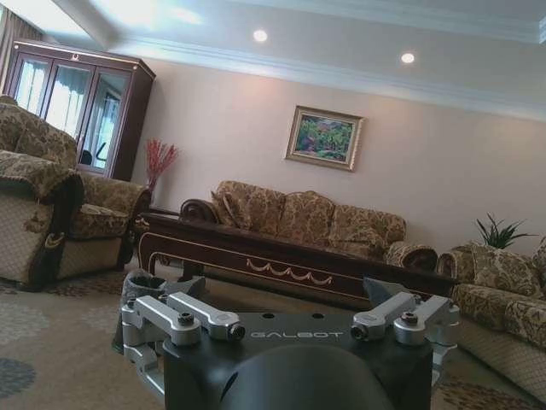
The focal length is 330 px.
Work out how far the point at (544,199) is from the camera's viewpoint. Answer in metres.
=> 3.649 m
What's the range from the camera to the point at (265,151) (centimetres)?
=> 396.2 cm
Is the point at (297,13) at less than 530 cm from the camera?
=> yep
